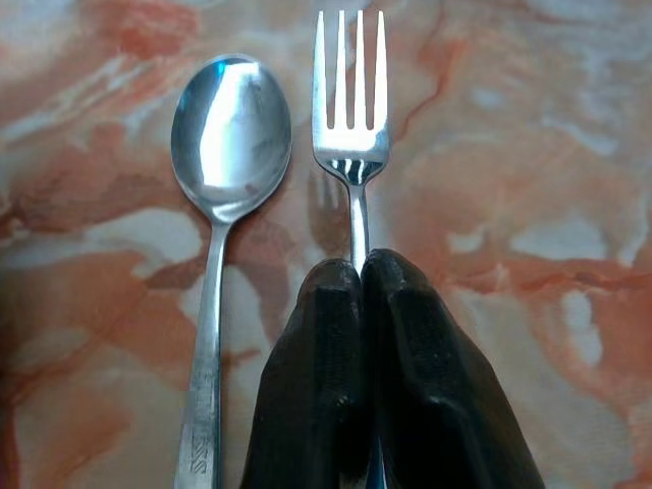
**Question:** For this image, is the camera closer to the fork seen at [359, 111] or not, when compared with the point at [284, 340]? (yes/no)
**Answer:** no

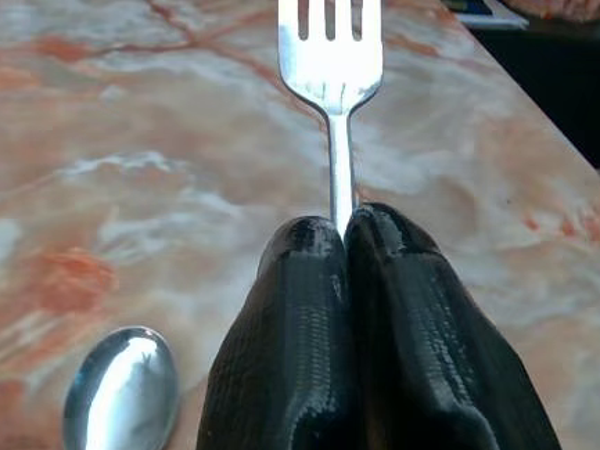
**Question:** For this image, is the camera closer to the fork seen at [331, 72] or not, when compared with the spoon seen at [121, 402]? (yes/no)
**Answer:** yes

